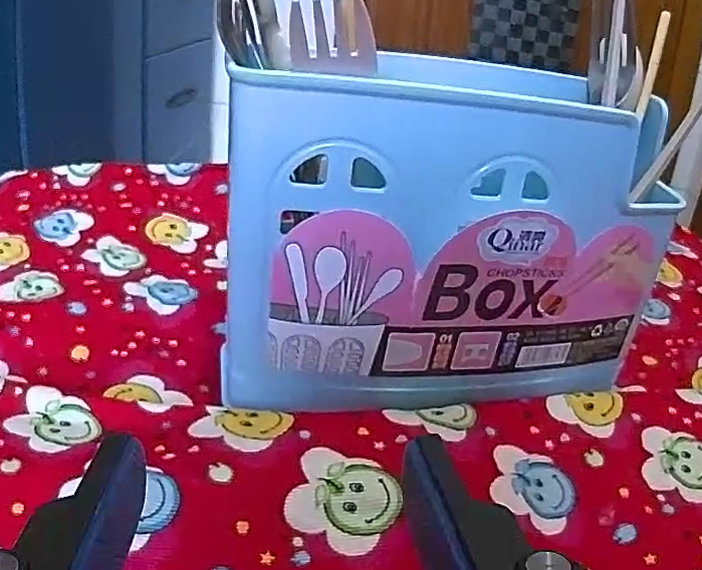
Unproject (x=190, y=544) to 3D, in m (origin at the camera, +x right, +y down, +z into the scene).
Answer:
(-0.049, 0.081, 0.177)

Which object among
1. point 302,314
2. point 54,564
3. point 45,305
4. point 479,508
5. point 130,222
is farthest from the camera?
point 130,222

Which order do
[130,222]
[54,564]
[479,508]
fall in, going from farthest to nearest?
[130,222] > [479,508] > [54,564]

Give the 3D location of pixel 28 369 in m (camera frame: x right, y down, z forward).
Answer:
(-0.144, 0.039, 0.251)

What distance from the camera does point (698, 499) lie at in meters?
0.22

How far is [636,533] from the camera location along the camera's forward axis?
0.668 ft

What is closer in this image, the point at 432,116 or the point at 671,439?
the point at 432,116

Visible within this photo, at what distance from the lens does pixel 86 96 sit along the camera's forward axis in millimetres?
870

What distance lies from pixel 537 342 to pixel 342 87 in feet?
0.43

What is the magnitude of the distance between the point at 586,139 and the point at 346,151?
0.09 m

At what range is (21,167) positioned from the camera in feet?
2.42

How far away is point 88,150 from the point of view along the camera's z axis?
0.91m

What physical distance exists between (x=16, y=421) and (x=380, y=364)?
0.14 meters

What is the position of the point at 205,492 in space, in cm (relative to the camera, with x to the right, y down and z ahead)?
(-4.6, 6.8, 19.1)

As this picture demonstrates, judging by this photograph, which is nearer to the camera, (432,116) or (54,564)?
(54,564)

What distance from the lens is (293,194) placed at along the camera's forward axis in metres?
0.20

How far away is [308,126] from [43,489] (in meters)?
0.15

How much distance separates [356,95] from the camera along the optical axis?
18.5cm

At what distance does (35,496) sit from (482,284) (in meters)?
0.17

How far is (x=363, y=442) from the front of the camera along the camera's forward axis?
0.22m

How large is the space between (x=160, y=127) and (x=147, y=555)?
44.53 inches

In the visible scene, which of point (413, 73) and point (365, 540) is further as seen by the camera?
point (413, 73)

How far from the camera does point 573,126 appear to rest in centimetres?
20.0
